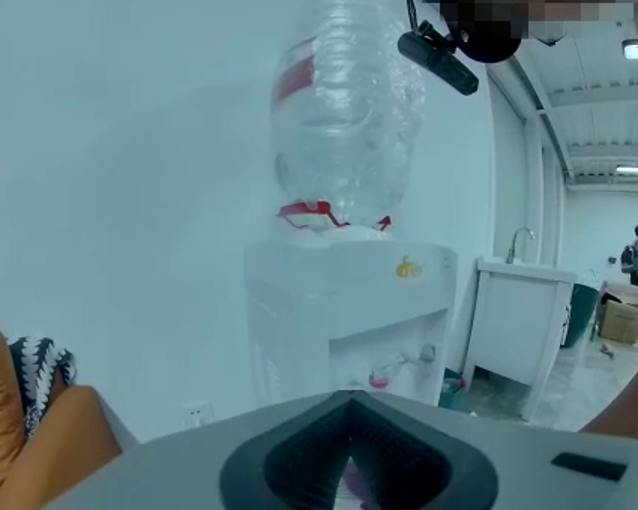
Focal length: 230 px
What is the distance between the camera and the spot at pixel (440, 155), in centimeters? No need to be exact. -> 88
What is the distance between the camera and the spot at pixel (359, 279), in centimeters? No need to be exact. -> 24
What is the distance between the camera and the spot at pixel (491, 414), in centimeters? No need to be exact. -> 83
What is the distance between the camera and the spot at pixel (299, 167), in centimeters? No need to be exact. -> 32
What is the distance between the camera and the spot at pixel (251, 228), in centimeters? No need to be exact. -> 55
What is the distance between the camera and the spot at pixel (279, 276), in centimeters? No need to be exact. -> 27
